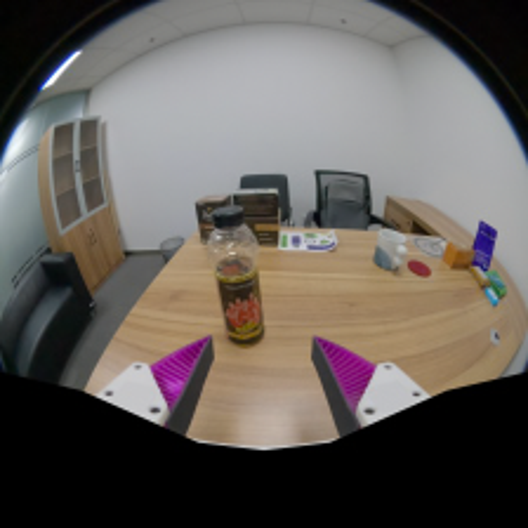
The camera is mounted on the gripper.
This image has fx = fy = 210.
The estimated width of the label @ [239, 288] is 5.5 centimetres.
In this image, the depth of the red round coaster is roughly 51.2 centimetres.
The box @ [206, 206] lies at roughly 60.9 centimetres from the camera.
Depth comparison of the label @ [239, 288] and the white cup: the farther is the white cup.
